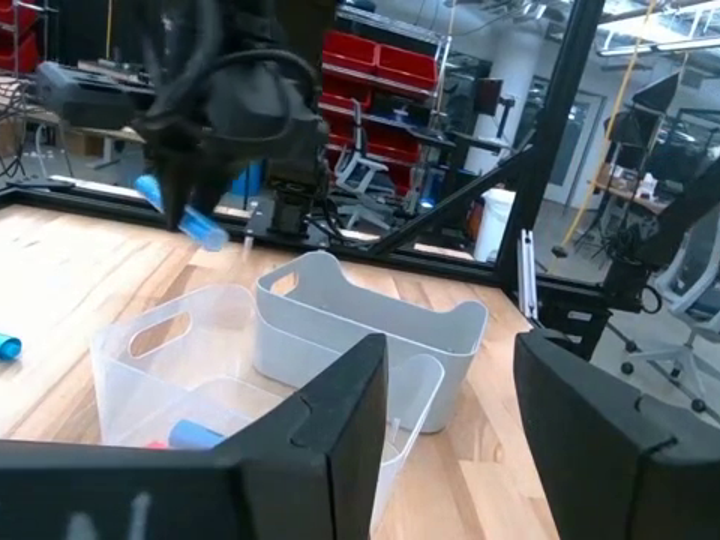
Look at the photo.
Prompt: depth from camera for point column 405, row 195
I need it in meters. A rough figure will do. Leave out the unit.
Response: 3.75

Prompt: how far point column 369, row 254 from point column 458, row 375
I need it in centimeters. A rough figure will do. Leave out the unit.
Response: 43

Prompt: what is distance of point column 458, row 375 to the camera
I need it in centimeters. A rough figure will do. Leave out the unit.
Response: 36

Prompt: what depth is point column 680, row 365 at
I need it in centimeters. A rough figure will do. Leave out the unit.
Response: 266

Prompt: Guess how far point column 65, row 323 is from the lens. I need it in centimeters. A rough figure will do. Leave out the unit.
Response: 45

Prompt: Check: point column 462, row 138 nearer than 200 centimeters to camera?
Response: Nope

